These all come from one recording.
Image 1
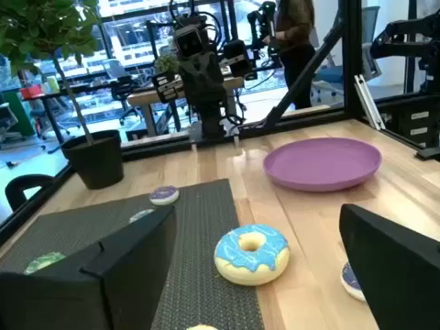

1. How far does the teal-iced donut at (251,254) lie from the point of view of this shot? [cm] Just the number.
30.4
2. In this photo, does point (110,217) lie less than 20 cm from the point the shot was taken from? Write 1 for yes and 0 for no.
0
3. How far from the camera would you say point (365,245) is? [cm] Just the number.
8.6
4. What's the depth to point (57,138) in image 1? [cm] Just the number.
439.1
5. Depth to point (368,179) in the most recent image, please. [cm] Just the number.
44.8
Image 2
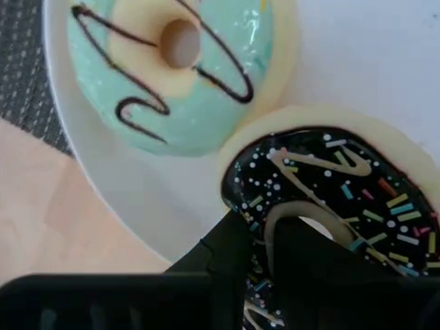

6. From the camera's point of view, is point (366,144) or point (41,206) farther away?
point (41,206)
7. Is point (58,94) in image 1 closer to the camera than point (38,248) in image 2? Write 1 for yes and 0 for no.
0
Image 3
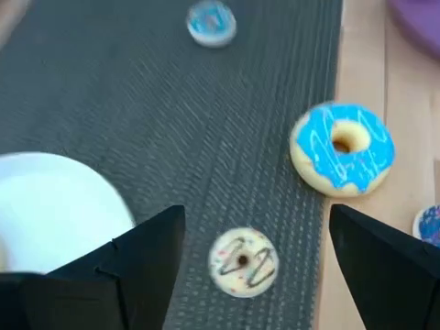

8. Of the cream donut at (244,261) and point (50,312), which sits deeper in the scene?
cream donut at (244,261)
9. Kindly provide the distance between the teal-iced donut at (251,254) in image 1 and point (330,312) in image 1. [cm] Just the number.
9.0
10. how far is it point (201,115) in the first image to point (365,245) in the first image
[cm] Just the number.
65.4
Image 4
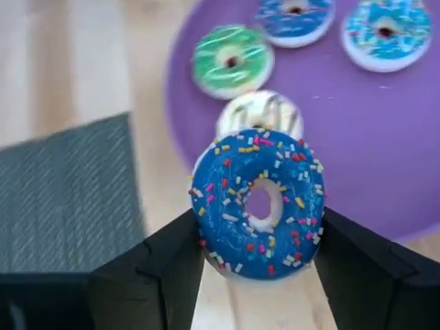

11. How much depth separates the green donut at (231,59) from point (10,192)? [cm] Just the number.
3.7
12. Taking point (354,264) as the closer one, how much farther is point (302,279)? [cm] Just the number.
8.5
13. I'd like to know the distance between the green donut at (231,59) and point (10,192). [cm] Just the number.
17.9
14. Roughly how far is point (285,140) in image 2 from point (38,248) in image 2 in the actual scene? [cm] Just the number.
16.5
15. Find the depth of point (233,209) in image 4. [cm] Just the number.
8.1
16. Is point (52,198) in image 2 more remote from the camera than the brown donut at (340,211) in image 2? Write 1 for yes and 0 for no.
1
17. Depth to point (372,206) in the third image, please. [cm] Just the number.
23.3
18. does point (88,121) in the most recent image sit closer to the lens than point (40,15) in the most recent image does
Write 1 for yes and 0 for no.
1
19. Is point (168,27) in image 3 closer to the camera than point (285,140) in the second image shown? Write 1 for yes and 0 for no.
0
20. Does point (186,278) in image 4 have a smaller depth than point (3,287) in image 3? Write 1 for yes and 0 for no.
0
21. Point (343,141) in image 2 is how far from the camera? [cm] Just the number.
8.1
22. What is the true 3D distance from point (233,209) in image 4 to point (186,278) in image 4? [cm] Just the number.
2.2
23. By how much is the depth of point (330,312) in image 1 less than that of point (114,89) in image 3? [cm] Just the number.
4.0
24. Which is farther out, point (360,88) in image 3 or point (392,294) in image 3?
point (360,88) in image 3
